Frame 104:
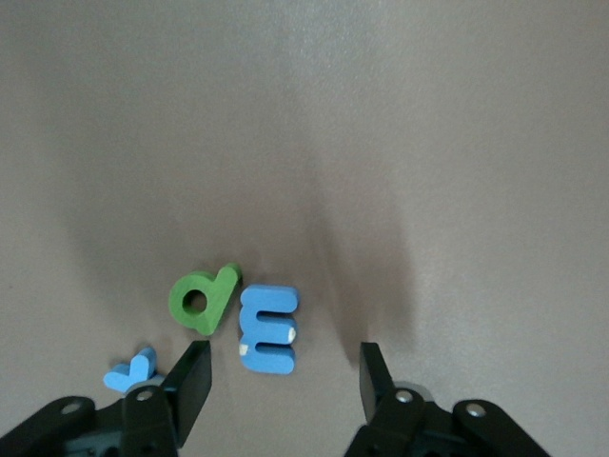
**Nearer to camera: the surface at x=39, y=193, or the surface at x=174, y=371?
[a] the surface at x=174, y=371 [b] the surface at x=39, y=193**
[a] the surface at x=174, y=371

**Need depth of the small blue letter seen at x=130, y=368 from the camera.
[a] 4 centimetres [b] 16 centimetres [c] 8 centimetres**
[b] 16 centimetres

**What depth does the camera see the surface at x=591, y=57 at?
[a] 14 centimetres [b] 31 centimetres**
[a] 14 centimetres

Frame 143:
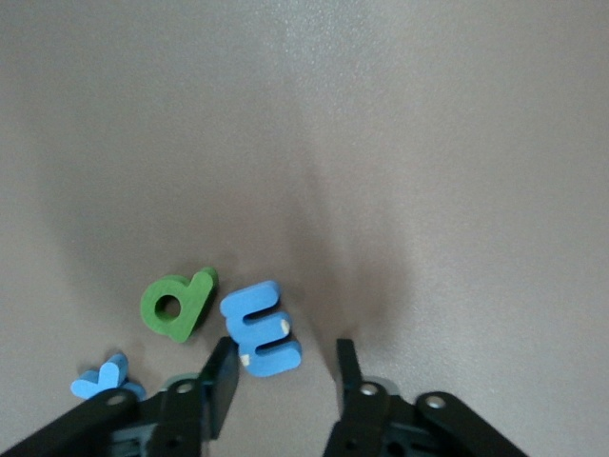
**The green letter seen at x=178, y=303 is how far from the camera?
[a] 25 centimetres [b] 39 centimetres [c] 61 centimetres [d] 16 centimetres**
[d] 16 centimetres

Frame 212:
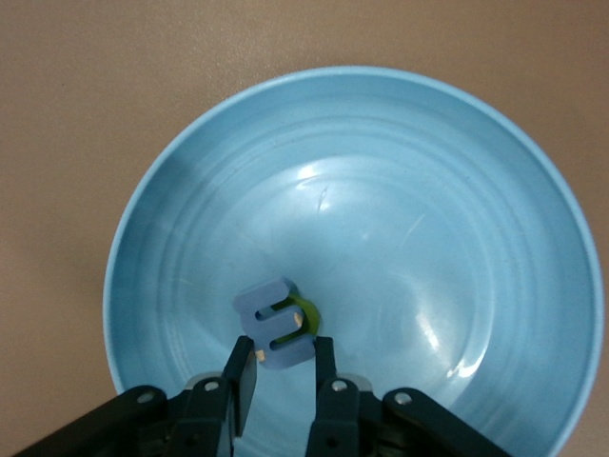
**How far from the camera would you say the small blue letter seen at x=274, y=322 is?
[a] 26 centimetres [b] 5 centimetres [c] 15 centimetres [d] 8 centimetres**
[c] 15 centimetres

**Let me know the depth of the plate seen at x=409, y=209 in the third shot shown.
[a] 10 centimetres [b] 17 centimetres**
[b] 17 centimetres

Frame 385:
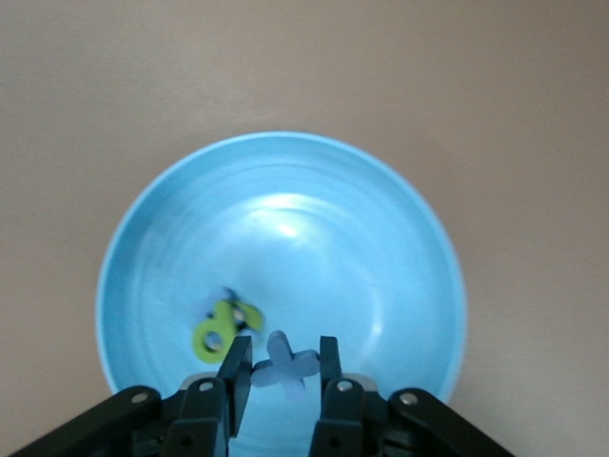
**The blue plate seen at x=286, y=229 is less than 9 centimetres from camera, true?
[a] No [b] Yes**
[a] No

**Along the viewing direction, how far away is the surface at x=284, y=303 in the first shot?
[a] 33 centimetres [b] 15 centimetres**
[b] 15 centimetres

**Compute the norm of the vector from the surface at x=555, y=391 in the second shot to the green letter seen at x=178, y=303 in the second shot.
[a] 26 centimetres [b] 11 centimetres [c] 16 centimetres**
[c] 16 centimetres

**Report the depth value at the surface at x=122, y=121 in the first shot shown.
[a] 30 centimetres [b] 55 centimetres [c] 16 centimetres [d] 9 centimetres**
[c] 16 centimetres

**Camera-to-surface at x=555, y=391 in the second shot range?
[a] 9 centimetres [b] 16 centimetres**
[b] 16 centimetres

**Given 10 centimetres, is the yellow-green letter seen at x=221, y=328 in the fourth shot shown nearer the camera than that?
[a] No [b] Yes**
[a] No

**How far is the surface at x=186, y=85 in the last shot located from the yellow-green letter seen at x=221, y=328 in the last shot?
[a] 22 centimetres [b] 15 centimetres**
[b] 15 centimetres

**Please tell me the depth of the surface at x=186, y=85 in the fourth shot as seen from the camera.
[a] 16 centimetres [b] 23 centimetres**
[b] 23 centimetres

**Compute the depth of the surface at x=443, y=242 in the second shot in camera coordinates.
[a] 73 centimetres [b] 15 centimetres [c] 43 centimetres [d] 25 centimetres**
[b] 15 centimetres

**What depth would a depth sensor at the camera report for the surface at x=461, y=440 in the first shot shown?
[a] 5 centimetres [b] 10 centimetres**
[b] 10 centimetres

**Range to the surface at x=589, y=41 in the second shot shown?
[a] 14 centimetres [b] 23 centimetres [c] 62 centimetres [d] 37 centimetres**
[a] 14 centimetres

